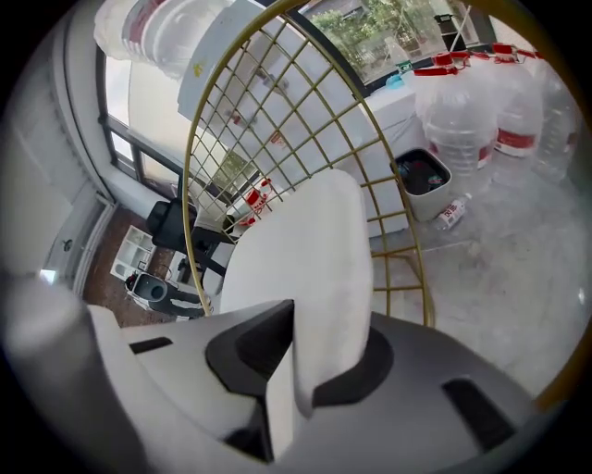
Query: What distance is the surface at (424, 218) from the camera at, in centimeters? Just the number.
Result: 47.1
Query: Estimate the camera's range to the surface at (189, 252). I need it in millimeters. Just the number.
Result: 321
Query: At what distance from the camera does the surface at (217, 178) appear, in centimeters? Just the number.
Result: 142.2
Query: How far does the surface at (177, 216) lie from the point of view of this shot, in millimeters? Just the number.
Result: 1126
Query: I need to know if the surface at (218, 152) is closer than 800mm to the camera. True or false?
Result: False
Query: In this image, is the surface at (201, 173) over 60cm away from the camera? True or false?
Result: True
